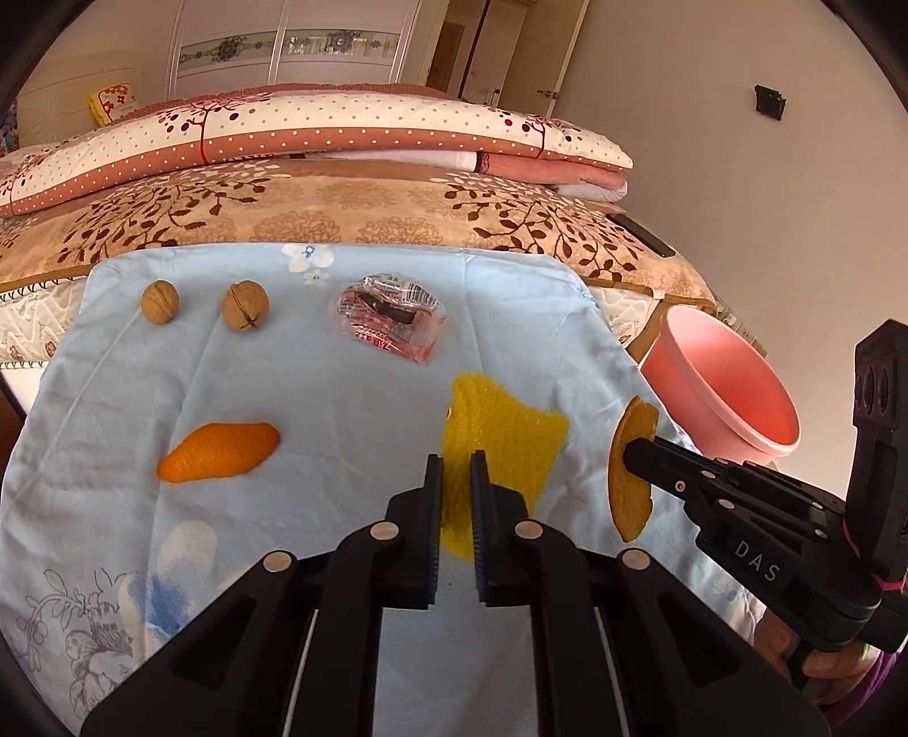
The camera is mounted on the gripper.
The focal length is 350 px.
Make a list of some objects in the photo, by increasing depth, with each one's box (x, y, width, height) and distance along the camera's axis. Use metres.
yellow sponge cloth: [442, 374, 127, 188], 0.138 m
walnut: [221, 281, 48, 51], 0.198 m
clear plastic wrapper: [333, 274, 115, 91], 0.238 m
brown floral blanket: [0, 157, 714, 153], 0.363 m
pink plastic bucket: [641, 306, 159, 159], 0.376 m
black smartphone: [606, 214, 70, 44], 0.568 m

